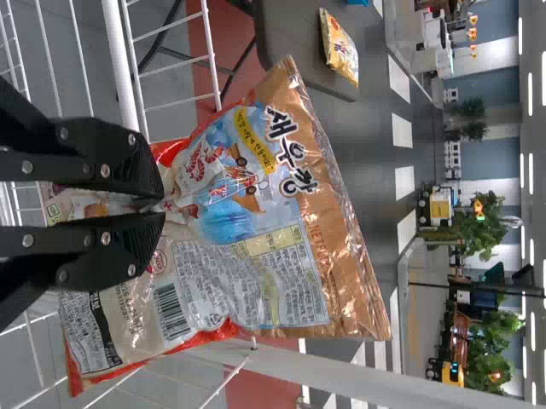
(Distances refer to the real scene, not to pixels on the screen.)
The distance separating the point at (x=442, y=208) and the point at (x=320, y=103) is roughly 478 cm.
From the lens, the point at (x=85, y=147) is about 12 cm away.
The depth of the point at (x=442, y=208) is 681 cm.
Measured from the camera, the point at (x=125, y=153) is 14 cm away.
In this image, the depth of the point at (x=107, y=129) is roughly 13 cm.
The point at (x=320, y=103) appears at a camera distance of 320 cm.
